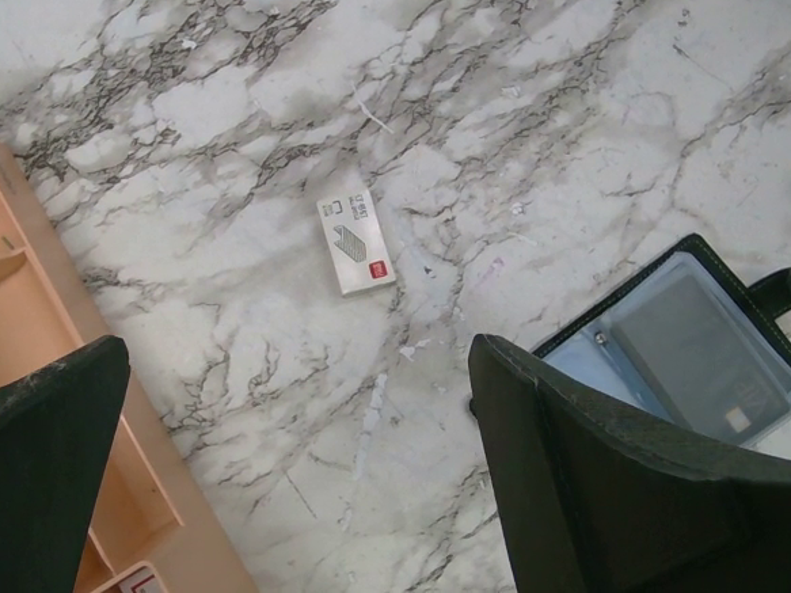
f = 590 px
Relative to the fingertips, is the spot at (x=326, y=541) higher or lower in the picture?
Lower.
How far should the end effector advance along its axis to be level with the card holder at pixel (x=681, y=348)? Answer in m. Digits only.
0.083
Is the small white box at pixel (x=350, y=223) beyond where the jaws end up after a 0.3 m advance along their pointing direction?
Nope.
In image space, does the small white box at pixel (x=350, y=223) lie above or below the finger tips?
Above.
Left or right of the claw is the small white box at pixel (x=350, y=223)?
right
